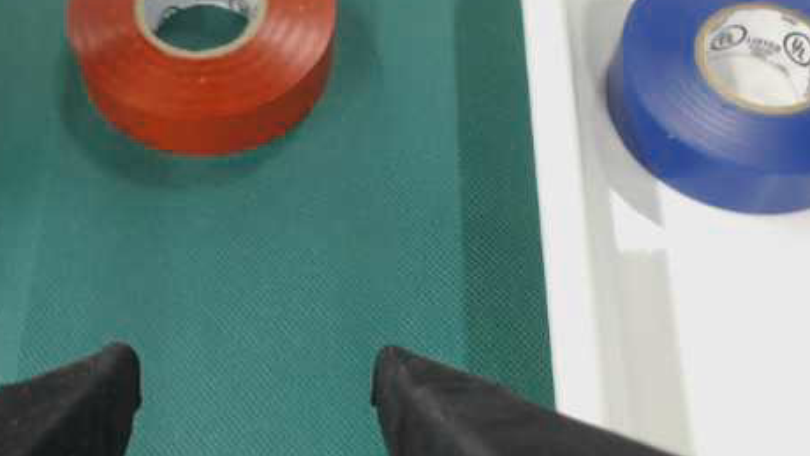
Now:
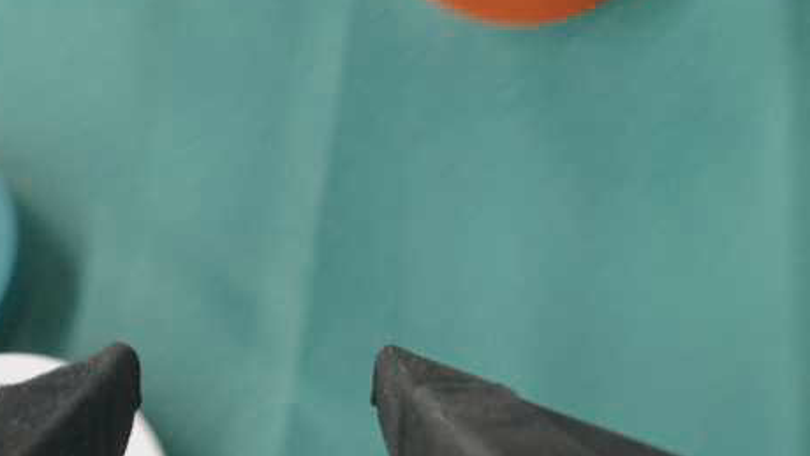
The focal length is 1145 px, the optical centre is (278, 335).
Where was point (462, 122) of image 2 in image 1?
[166, 248]
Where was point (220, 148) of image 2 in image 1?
out of view
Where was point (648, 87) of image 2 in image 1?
[338, 202]
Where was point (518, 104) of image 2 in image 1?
[218, 227]
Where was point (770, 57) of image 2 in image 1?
[447, 166]
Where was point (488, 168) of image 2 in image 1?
[192, 289]
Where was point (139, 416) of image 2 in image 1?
out of view
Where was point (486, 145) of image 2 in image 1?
[190, 268]
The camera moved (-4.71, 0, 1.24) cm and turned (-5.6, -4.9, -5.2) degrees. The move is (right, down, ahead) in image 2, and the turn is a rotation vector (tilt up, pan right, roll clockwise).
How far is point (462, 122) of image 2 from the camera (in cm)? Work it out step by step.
Match in image 1: (166, 248)
Lens distortion: small
With the camera's turn undone = (166, 248) rotated by (5.6, 4.9, 5.2) degrees = (277, 129)
Parallax in x = 277 - 462 = -185 px
Pixels from centre = 277 - 278 = -1 px
Depth = (focal length * move right - pixels from centre * move ahead) / parallax = (1145 * (-4.71) - (-1) * 1.24) / (-185) = (-5392.95 - (-1.24)) / (-185) = -5391.71 / (-185) = 29.1 cm
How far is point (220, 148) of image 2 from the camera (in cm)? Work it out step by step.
Match in image 1: out of view, so can't triangulate
Depth ~ 29.4 cm
